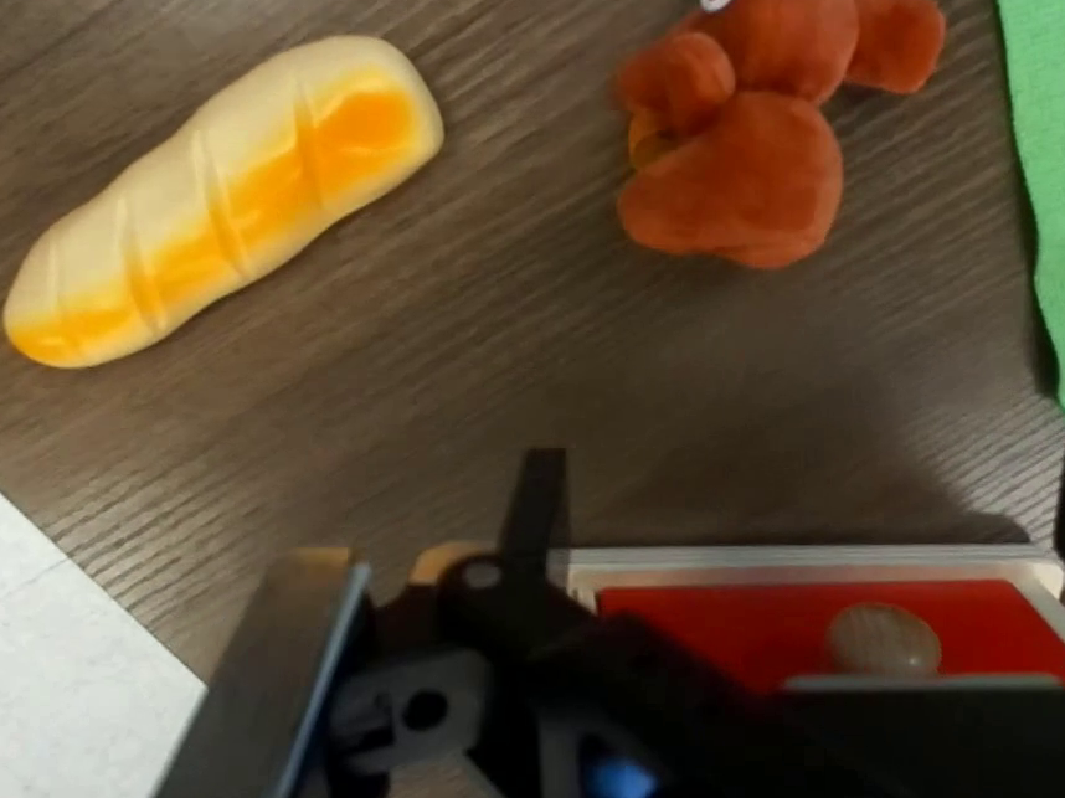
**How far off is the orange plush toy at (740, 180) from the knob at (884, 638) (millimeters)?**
103

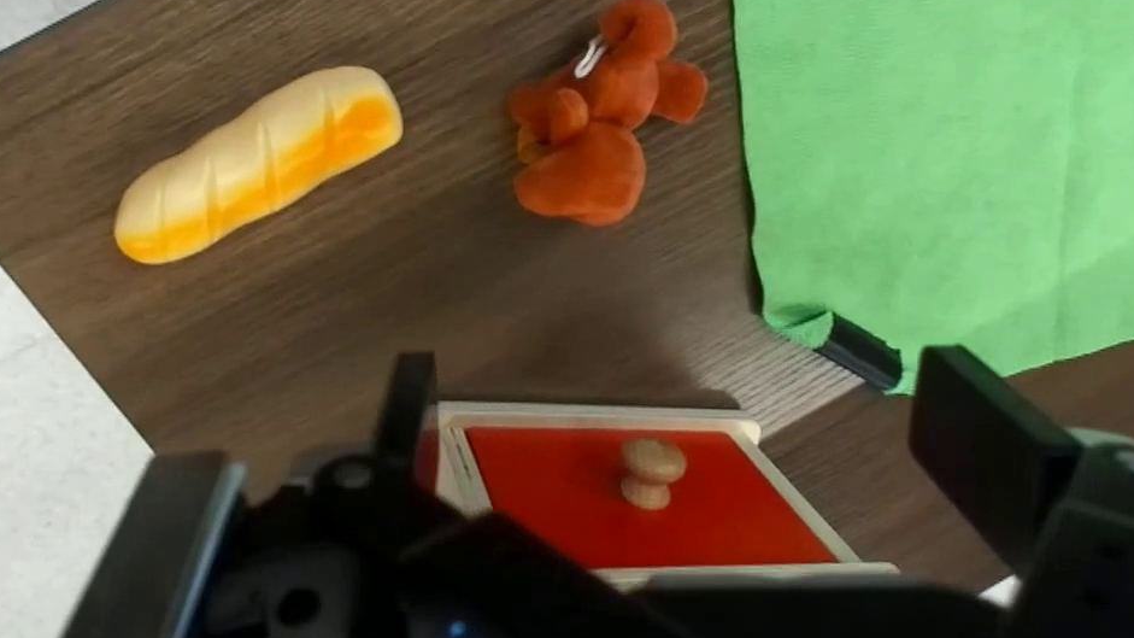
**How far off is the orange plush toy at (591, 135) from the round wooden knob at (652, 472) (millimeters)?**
119

